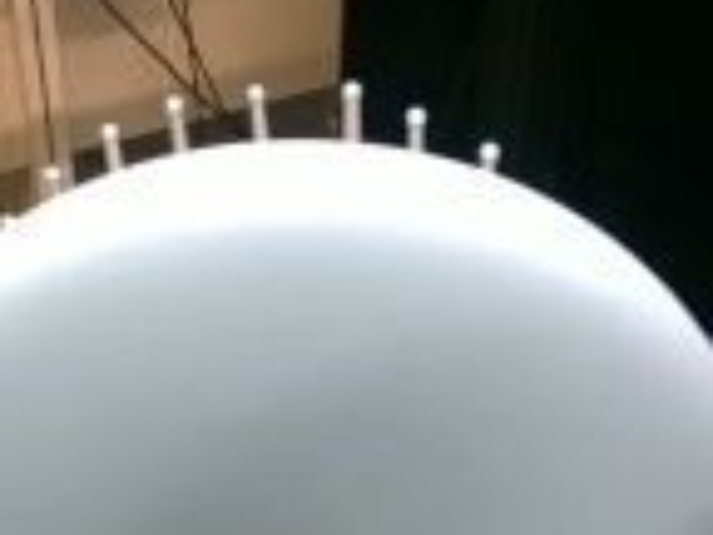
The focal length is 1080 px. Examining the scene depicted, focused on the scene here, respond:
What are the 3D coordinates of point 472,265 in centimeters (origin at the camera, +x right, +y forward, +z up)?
(0.8, 7.9, 0.0)

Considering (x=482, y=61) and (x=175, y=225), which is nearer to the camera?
(x=175, y=225)

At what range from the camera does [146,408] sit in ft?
0.241

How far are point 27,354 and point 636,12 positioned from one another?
1.290 m

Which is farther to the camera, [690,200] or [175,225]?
[690,200]

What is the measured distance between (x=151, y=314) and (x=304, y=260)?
1.1 centimetres

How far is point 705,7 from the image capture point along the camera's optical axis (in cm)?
122.0

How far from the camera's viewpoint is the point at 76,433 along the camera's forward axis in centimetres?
7.3

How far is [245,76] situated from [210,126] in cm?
9.9

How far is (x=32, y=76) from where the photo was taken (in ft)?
5.003

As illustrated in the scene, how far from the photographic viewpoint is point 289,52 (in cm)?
178.8

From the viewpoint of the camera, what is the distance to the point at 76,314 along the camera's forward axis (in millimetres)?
74

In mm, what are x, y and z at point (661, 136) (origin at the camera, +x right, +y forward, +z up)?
(341, 1316, 149)

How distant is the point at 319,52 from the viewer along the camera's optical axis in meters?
1.827

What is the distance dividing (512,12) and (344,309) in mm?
1302

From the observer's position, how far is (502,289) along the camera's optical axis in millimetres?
79

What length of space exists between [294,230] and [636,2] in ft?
4.199

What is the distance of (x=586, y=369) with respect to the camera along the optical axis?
8.1 centimetres

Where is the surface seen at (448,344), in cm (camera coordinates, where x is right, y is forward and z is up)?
(0.6, 7.8, -0.5)
